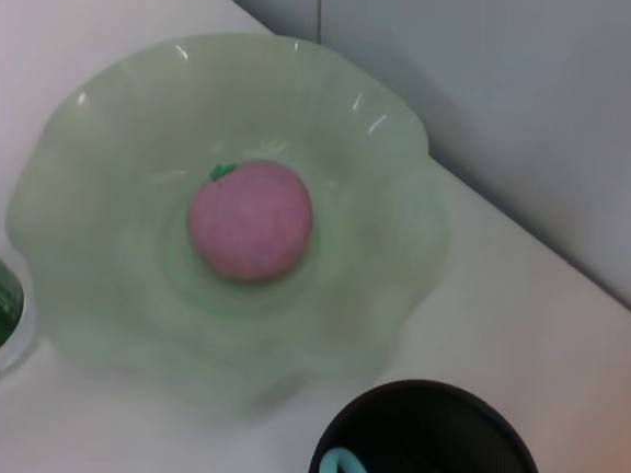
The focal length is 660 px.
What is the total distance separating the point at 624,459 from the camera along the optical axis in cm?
33.7

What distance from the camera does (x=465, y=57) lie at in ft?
1.163

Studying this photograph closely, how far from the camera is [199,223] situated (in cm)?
34.3

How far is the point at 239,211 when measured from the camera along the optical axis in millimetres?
333

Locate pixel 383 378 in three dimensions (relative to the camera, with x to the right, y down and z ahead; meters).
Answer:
(0.037, 0.076, 0.353)

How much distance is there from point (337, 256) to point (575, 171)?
13.5cm

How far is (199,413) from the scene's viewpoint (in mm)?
343

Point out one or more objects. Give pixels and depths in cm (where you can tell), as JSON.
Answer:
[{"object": "black mesh pen holder", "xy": [497, 436]}, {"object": "pink peach", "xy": [249, 219], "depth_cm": 33.3}, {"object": "green fruit plate", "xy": [376, 159], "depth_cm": 38.8}]

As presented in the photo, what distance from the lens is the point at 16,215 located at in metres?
0.336

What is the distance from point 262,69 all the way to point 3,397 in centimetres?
22.8

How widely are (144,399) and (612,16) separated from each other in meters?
0.283

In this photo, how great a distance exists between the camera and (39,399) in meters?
0.345

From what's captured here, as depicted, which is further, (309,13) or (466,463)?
(309,13)

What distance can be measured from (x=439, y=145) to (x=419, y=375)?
15.0 centimetres

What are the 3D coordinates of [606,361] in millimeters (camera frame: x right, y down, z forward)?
(158, 68, 360)

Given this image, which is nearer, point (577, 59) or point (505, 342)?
point (577, 59)

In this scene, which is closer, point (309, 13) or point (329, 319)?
point (329, 319)

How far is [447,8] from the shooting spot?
342 millimetres
